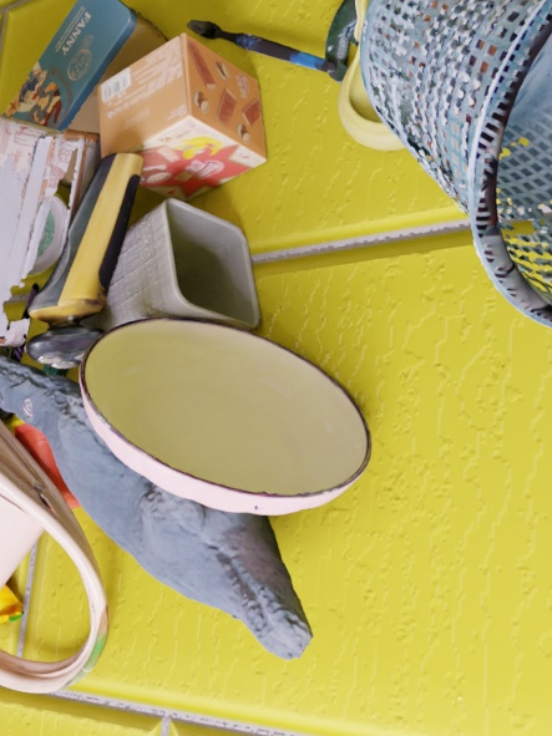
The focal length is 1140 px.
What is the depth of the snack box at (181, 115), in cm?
89.7
